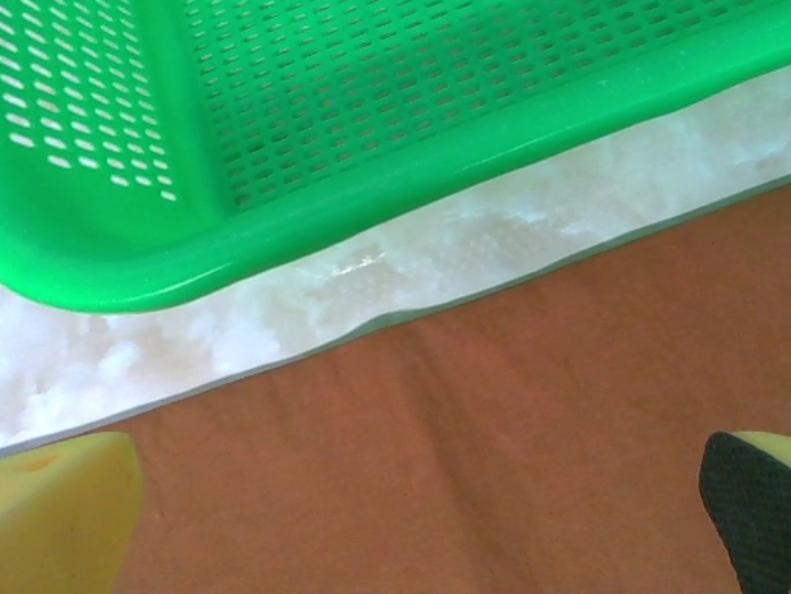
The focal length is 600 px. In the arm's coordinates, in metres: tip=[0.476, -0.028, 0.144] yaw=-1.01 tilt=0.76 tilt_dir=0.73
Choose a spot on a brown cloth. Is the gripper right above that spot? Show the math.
Brown cloth: pixel (547, 442)
Where the gripper would land: (486, 436)
Error right in the picture ≈ 0.021 m
Error up in the picture ≈ -0.002 m
Picture right, in the arm's axes = (cos(yaw), sin(yaw)) = (cos(-1.01), sin(-1.01)) = (0.532, -0.847)
Picture up, in the arm's axes = (-sin(yaw), cos(yaw)) = (0.847, 0.532)
Move = error right · picture right + error up · picture up = 0.021 · (0.532, -0.847) + (-0.002) · (0.847, 0.532) = (0.009, -0.019) m
New position = tip + move = (0.476, -0.028) + (0.009, -0.019) = (0.485, -0.047) m
Length of the move = √(0.009² + (-0.019)²) = 0.021 m
Lined up (within 0.02 m)? 0.021 ≥ 0.02, so no
